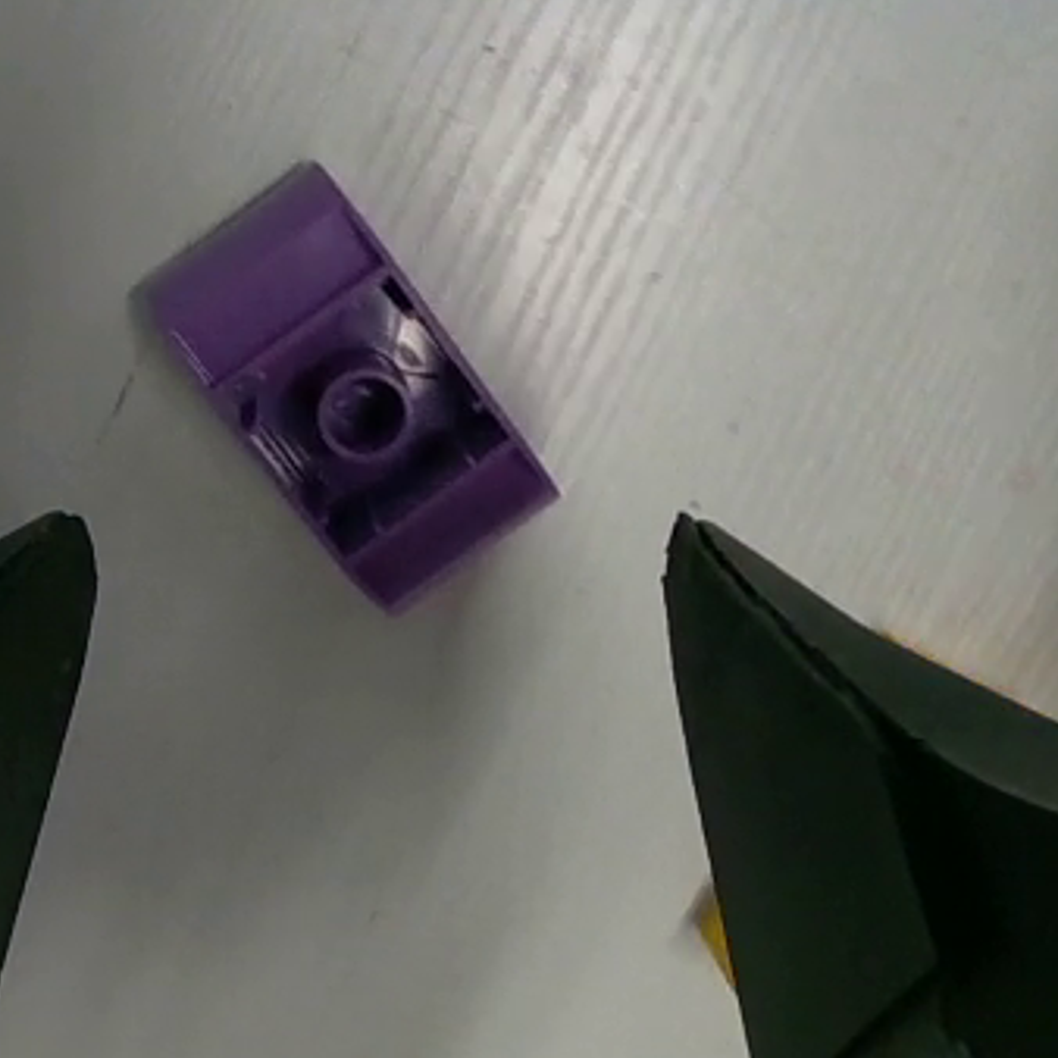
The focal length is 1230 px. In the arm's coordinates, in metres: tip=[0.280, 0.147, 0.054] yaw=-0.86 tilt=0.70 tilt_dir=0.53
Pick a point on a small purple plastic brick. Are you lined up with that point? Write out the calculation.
Small purple plastic brick: at (355, 395)
Going straight down, the gripper lands at: (356, 489)
Error right in the picture ≈ 0.000 m
Error up in the picture ≈ 0.013 m
Picture right, in the arm's axes = (cos(yaw), sin(yaw)) = (cos(-0.86), sin(-0.86)) = (0.652, -0.758)
Picture up, in the arm's axes = (-sin(yaw), cos(yaw)) = (0.758, 0.652)
Move = error right · picture right + error up · picture up = 0.000 · (0.652, -0.758) + 0.013 · (0.758, 0.652) = (0.010, 0.008) m
Goal = tip + move = (0.280, 0.147) + (0.010, 0.008) = (0.290, 0.155) m
Distance to move = √(0.010² + 0.008²) = 0.013 m
Lined up (within 0.02 m)? 0.013 < 0.02, so yes
